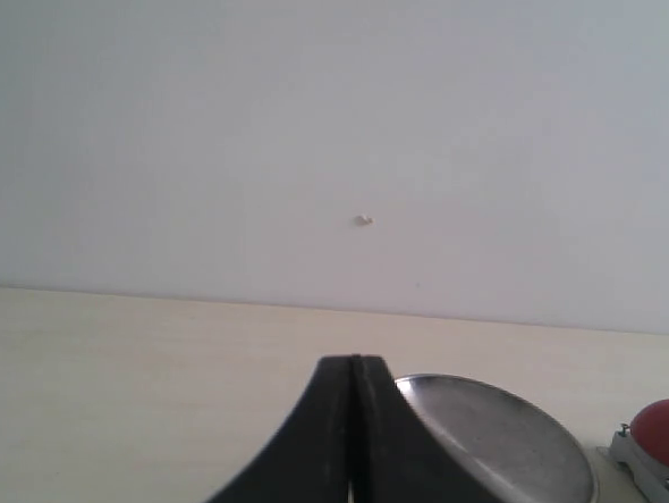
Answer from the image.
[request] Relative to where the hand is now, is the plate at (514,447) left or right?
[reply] right
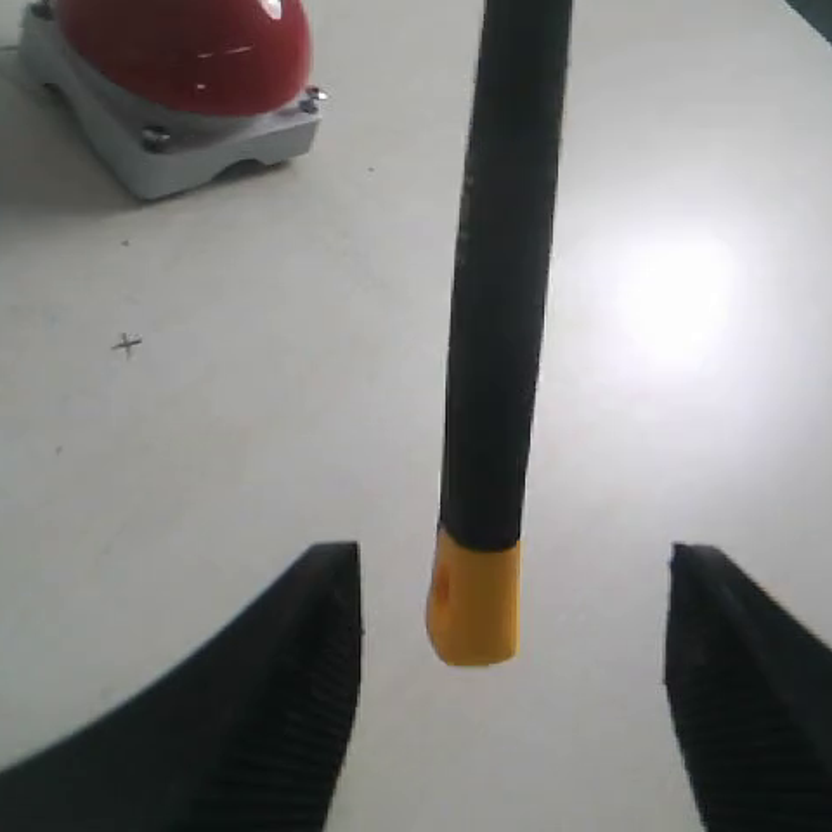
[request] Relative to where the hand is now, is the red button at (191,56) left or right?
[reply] left
